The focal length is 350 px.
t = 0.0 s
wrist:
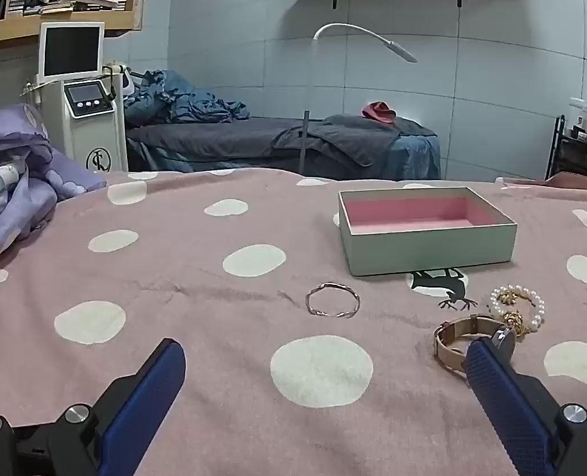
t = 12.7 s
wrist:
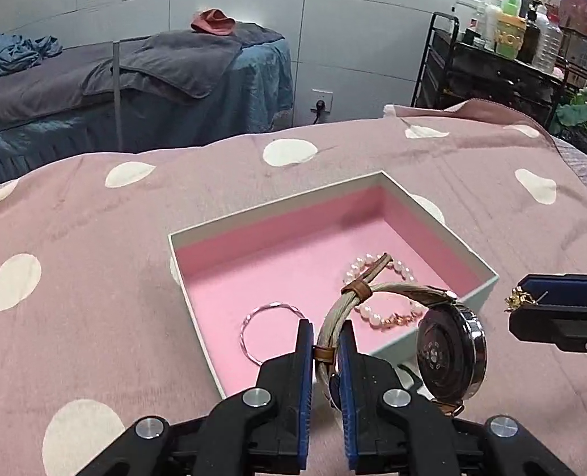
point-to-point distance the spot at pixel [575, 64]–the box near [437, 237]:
195.7 in
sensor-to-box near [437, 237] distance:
10.3 in
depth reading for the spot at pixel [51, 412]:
6.7 in
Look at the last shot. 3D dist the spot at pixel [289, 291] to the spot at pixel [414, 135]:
12.3 in
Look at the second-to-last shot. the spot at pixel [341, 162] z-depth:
41.6 in
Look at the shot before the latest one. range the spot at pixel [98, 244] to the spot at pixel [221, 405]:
12.2 in
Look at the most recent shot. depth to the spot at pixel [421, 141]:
16.6 in
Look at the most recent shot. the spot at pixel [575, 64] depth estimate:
117.2 in
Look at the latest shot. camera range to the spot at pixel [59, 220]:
12.3 in
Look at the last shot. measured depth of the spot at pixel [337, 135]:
18.0 in
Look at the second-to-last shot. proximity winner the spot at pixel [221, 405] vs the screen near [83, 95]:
the spot at pixel [221, 405]
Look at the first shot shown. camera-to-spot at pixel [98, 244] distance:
15.9 in
